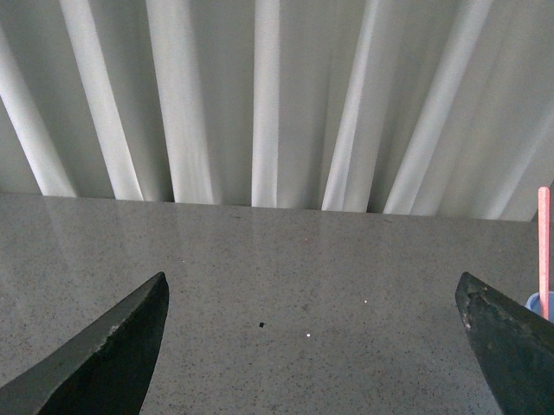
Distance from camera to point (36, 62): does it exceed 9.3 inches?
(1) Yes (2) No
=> 1
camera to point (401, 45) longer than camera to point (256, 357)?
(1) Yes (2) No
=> 1
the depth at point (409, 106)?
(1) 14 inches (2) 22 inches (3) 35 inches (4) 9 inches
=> 2
